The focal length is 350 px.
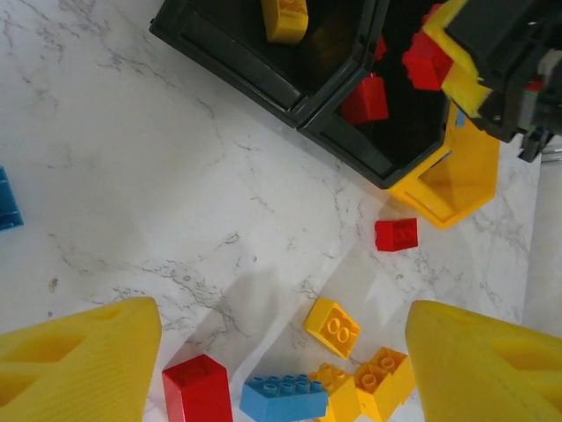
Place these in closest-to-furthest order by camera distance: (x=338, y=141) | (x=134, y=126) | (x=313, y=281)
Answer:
(x=134, y=126), (x=338, y=141), (x=313, y=281)

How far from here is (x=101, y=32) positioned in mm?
207

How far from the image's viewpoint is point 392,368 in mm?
346

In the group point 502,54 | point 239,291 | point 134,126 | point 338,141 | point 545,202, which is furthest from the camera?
point 545,202

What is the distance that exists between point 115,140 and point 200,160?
0.188 ft

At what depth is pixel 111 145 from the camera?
0.689ft

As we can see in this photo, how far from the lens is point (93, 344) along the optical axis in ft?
0.219

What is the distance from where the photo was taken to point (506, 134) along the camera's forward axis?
22.4cm

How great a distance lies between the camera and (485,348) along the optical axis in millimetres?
66

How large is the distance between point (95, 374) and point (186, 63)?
224mm

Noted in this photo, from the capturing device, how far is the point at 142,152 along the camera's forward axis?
0.222 metres

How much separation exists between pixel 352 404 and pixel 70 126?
0.299 m

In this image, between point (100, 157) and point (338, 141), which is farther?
point (338, 141)

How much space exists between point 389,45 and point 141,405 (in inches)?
14.98

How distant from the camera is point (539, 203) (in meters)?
0.726

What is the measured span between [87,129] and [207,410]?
18.5 cm

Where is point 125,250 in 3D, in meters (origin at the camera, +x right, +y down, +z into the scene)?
(-0.097, 0.025, 0.214)

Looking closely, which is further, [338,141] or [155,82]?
[338,141]

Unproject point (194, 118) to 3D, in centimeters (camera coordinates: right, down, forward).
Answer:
(-6.1, -6.6, 24.4)

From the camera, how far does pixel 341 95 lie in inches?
9.86

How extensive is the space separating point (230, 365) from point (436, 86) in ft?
0.837

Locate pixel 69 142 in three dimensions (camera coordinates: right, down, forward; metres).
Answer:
(-0.122, -0.039, 0.196)

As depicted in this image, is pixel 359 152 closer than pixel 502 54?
No
